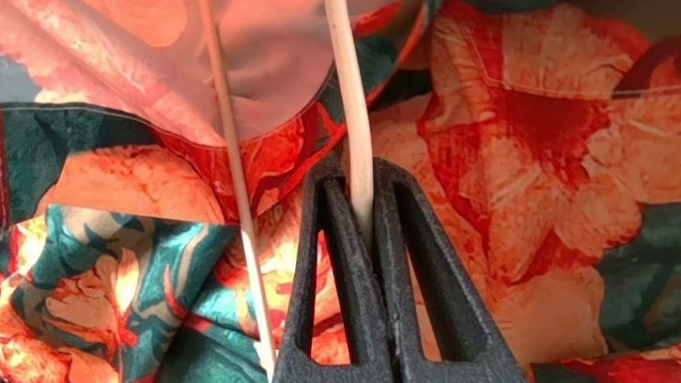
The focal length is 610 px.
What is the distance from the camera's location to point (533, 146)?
175 millimetres

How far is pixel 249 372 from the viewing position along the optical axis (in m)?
0.229

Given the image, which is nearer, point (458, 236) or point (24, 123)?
point (24, 123)

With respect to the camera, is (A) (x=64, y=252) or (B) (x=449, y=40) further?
(A) (x=64, y=252)

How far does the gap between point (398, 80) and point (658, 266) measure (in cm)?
9.1

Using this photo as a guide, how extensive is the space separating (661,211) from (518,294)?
44 mm

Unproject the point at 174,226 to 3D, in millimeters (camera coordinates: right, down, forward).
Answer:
(-69, 14, 246)

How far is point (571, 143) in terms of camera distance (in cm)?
17.5

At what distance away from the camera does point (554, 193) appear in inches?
6.86

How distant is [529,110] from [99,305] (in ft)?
0.694

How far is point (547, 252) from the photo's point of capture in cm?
17.6

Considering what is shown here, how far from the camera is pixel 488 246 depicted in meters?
0.178

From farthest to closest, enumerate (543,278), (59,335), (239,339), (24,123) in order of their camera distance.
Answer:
(59,335)
(239,339)
(543,278)
(24,123)

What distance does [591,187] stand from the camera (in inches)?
6.86

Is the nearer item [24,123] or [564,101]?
[24,123]

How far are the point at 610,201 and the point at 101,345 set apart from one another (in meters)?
0.237

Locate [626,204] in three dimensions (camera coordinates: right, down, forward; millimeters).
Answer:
(79, 4, 171)

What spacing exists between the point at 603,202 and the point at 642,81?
0.114ft

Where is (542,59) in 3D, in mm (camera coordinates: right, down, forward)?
(57, -38, 175)

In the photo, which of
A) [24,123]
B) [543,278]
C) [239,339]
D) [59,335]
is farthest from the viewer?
[59,335]

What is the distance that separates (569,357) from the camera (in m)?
0.176

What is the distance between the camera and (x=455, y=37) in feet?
0.579

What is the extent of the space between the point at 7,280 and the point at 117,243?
106mm
